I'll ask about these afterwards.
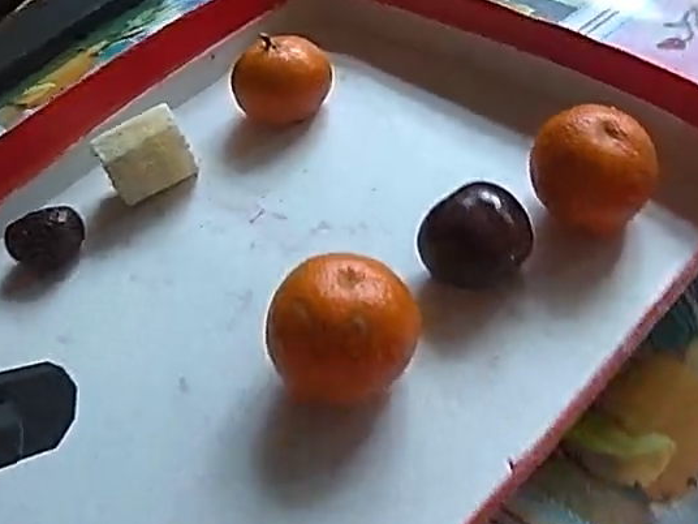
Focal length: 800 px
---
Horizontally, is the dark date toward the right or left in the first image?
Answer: left
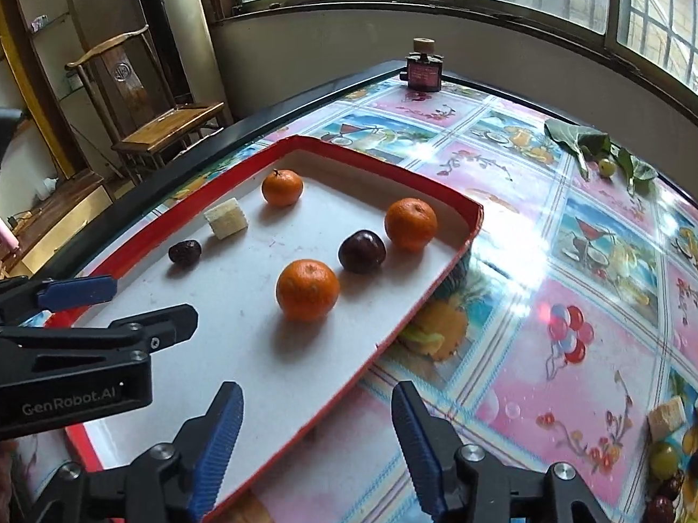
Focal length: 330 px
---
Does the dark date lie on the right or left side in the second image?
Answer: left
